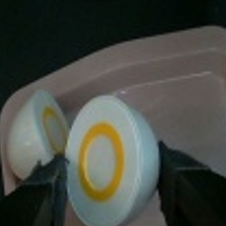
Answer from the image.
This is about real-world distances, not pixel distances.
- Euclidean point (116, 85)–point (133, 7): 0.044 meters
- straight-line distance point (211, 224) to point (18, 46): 0.159 meters
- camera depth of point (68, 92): 0.204 meters
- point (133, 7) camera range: 0.223 meters
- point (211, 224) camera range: 0.092 meters
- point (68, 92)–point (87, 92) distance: 0.012 meters
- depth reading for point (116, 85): 0.206 meters
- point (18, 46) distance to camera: 0.215 meters
